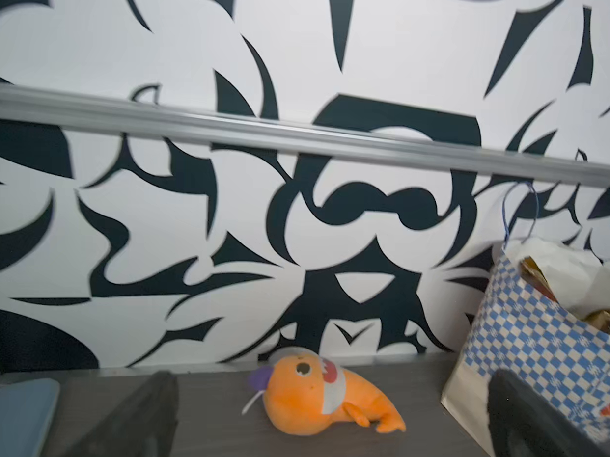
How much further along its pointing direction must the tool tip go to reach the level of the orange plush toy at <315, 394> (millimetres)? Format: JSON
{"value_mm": 238}

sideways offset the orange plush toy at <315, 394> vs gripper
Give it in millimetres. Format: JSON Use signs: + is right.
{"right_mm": -15}

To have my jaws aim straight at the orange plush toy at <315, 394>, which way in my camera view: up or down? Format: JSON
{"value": "down"}

